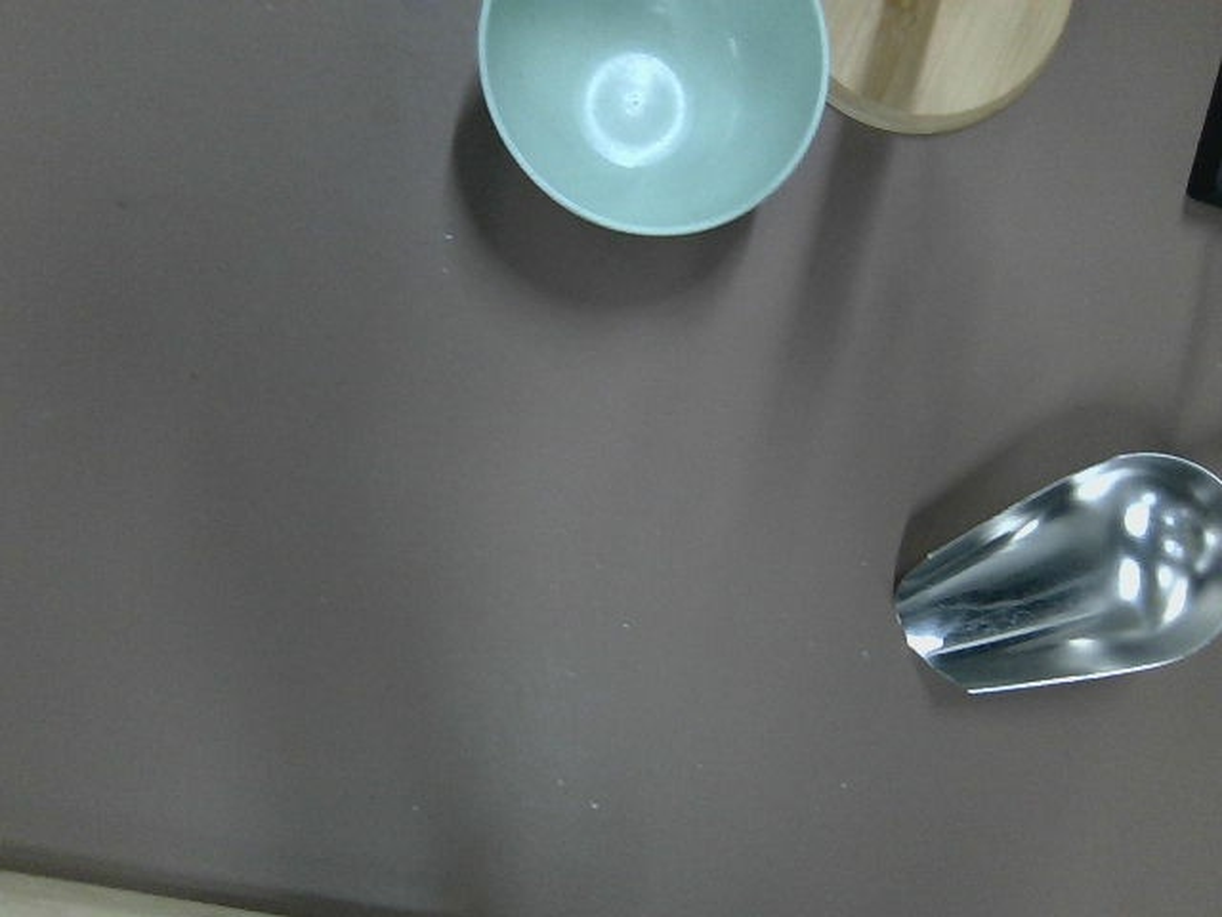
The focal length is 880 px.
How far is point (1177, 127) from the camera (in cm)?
42.0
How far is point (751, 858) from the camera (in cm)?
40.9
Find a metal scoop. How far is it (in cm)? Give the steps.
Location: (1093, 581)
Edge pixels: (1050, 487), (1078, 678)
Span in the image = sqrt((1078 - 1050)^2 + (678 - 487)^2) = 193 px
Physical span ≈ 8.9 cm
Distance = focal length * physical span / span in the image = 880 * 8.9 / 193 = 40.6 cm
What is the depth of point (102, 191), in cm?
36.1
